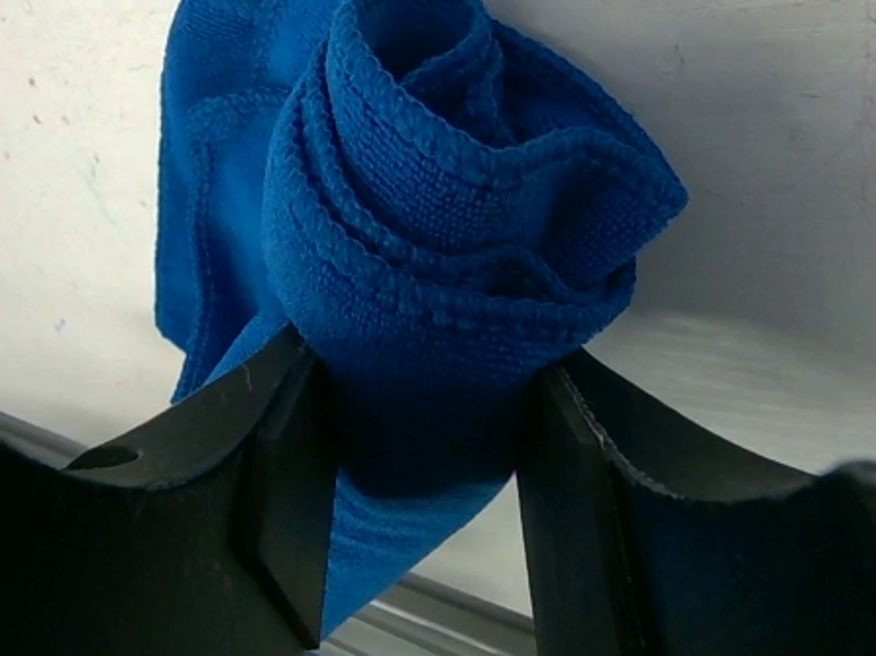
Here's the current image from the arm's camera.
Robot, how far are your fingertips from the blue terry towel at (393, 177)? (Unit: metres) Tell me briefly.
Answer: From the end effector fingertips to the blue terry towel at (393, 177) it is 0.051 metres.
